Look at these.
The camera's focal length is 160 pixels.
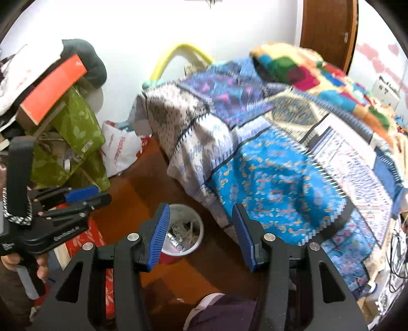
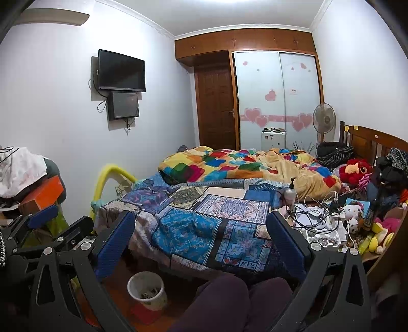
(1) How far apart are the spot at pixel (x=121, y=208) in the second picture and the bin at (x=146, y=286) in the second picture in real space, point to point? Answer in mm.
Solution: about 466mm
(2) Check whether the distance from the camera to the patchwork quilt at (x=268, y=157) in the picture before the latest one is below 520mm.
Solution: yes
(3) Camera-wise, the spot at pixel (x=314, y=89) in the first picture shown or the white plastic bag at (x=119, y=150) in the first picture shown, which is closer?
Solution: the spot at pixel (x=314, y=89) in the first picture shown
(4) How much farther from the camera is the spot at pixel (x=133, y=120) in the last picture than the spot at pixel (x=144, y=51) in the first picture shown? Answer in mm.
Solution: 901mm
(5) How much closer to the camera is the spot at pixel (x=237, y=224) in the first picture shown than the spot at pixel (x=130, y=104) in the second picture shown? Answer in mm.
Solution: 1385mm
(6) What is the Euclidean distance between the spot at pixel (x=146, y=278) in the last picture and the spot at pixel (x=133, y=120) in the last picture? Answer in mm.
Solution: about 1609mm
